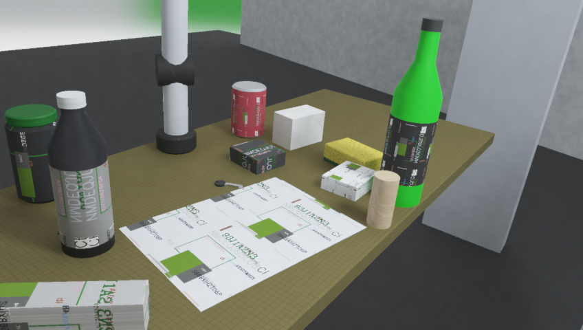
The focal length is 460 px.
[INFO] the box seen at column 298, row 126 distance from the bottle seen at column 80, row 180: 494 mm
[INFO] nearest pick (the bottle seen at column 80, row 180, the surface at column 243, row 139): the bottle seen at column 80, row 180
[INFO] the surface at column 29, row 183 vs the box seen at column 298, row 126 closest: the surface at column 29, row 183
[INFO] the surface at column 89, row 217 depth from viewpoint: 562 mm
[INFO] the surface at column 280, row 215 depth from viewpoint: 716 mm
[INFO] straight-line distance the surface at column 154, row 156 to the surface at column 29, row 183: 244 mm
